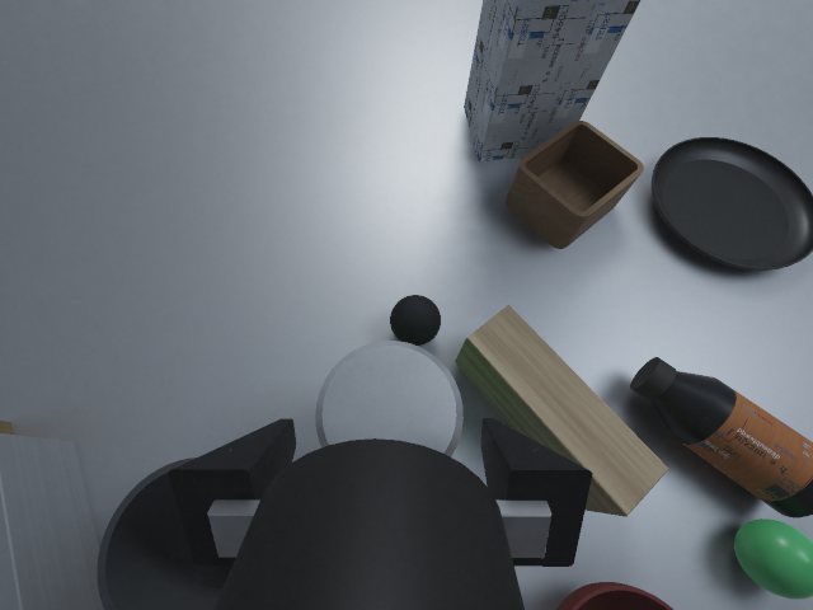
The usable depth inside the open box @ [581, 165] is 4 cm.
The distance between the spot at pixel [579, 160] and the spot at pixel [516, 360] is 24 cm.
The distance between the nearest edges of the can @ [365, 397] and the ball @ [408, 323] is 3 cm.
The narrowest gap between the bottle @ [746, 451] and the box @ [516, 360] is 4 cm.
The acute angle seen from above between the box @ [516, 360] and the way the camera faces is 42°.
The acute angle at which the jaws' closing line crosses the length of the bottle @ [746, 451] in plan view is 40°.
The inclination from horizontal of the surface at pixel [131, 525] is 84°.
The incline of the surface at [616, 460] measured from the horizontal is 0°.
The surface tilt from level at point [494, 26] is 90°.
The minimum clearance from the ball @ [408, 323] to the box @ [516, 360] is 2 cm.
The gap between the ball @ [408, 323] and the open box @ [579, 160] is 13 cm.
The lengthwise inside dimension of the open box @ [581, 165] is 8 cm.
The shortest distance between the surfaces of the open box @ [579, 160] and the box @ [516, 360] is 11 cm.
